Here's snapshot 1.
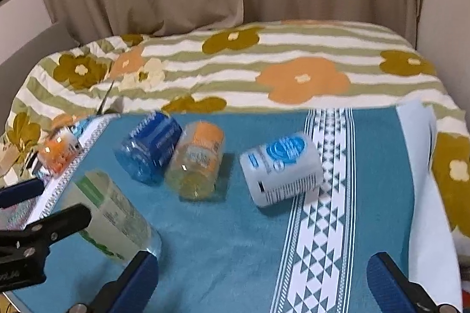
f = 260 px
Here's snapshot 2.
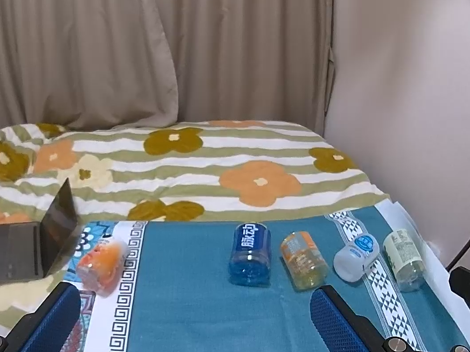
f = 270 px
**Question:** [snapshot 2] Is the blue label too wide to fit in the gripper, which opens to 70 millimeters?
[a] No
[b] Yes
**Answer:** a

